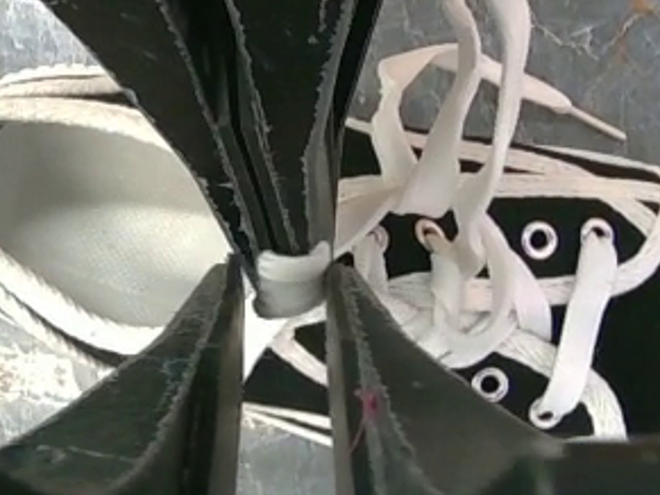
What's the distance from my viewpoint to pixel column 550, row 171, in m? 0.213 meters or so.
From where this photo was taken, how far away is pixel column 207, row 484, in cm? 10.0 centimeters or so.
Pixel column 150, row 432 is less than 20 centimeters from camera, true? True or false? true
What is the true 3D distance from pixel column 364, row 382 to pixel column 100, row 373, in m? That's roughly 0.183 meters.
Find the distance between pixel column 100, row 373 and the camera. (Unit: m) 0.267 meters, roughly.
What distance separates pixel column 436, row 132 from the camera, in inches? That's 7.7 inches.
